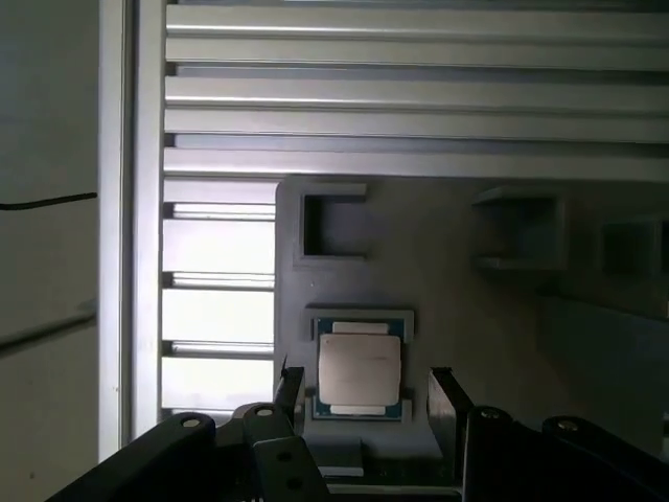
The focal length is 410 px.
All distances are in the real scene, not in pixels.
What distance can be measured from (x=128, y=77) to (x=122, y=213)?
0.252ft

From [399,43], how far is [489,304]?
0.503 ft

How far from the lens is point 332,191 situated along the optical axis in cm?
19.0

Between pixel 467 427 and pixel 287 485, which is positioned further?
pixel 467 427

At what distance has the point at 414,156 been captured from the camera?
0.754ft

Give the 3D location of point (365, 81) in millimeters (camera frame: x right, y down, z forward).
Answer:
(17, -98, 230)

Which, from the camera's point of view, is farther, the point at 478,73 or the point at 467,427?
the point at 478,73

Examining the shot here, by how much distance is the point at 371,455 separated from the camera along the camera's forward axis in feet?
0.755

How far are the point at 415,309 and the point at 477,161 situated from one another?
3.50 inches

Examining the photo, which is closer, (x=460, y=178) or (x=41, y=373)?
(x=460, y=178)

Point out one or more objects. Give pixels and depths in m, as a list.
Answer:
- cpu (358, 370): 0.214 m

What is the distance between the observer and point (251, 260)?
0.769 ft

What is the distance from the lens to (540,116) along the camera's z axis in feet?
0.751

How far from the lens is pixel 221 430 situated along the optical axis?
0.353ft

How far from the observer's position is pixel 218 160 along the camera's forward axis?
233mm

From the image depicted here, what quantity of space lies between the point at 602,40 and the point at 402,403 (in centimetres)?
22.7

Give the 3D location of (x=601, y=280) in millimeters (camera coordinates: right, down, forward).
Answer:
(147, 14, 226)

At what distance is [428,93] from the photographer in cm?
23.0
